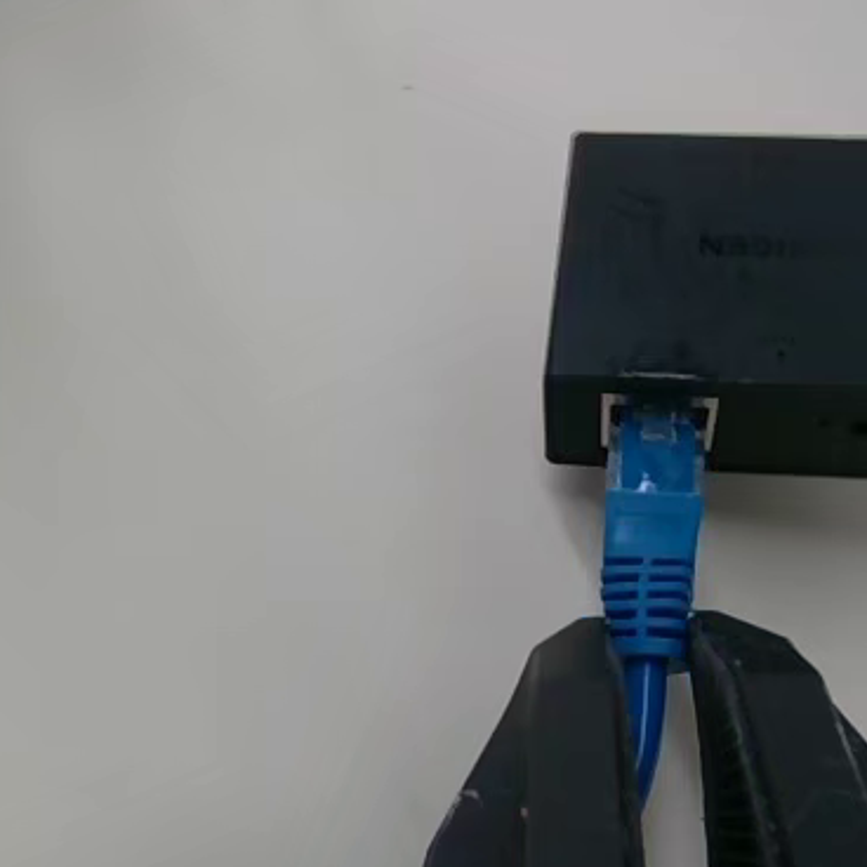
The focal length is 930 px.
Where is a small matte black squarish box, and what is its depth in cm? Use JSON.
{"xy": [781, 298], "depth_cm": 10.3}
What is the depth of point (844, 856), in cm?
6.3
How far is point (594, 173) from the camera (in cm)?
11.5
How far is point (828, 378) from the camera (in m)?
0.10
